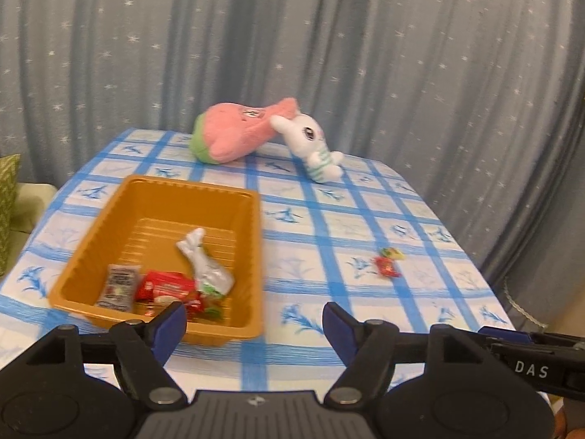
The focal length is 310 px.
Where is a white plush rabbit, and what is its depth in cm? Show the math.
Position in the image: (304, 136)
Opposite edges: (291, 119), (337, 179)
Size in the image = sqrt((337 - 291)**2 + (179 - 119)**2) = 76 px
Physical size ~ 16.2 cm
Distance from the camera = focal length * physical size / size in the image = 310 * 16.2 / 76 = 66.1 cm
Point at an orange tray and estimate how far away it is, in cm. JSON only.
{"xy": [140, 225], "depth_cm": 46.3}
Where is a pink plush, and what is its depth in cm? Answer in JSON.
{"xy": [228, 132], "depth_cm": 61.0}
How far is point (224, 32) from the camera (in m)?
0.722
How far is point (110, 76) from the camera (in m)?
0.751
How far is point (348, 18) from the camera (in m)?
0.682
